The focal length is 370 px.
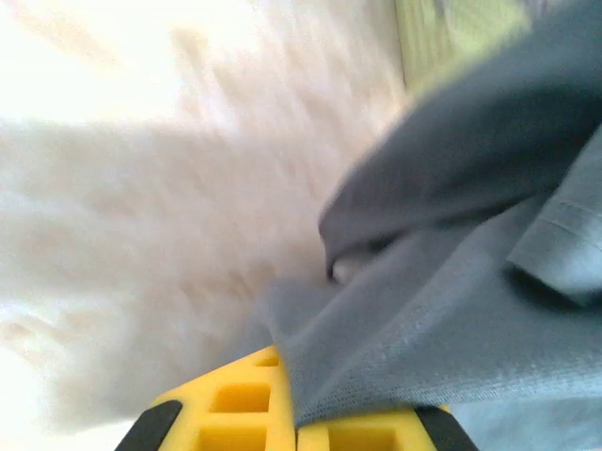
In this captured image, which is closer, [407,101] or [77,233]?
[77,233]

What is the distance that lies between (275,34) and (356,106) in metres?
0.117

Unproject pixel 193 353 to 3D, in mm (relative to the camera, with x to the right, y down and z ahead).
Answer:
(-67, 82, 242)

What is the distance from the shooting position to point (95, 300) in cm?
22.2

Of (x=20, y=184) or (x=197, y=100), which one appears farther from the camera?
(x=197, y=100)

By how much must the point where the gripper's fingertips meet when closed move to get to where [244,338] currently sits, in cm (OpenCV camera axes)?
(-3.6, 4.2, 16.3)

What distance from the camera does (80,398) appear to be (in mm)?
203

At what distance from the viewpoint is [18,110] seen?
23.3cm

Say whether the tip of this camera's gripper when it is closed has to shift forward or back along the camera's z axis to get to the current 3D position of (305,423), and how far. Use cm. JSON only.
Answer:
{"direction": "back", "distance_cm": 3.5}

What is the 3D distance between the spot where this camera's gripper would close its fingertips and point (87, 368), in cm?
17.2

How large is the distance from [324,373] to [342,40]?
455 millimetres

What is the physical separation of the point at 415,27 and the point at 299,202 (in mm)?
329

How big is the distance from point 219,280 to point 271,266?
45 mm

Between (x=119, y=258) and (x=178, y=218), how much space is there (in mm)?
49

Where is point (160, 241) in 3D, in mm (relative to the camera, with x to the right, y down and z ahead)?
(-92, 9, 254)

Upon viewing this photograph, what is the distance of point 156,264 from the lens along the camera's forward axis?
24.8 cm

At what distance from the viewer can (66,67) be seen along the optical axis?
0.846 ft

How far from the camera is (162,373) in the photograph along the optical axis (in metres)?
0.228

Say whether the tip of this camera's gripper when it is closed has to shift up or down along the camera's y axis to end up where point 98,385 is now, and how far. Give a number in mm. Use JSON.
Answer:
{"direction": "down", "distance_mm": 55}

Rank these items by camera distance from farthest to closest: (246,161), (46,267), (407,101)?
(407,101) → (246,161) → (46,267)

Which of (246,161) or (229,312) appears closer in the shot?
(229,312)

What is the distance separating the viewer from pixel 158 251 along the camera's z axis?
0.251m

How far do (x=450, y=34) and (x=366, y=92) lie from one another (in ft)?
0.372

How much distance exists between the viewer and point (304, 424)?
5.9cm

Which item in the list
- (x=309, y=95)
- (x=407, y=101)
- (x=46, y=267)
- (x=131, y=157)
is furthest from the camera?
(x=407, y=101)

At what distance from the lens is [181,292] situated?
25.1cm

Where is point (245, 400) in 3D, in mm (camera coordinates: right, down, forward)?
(-10, 34, 73)
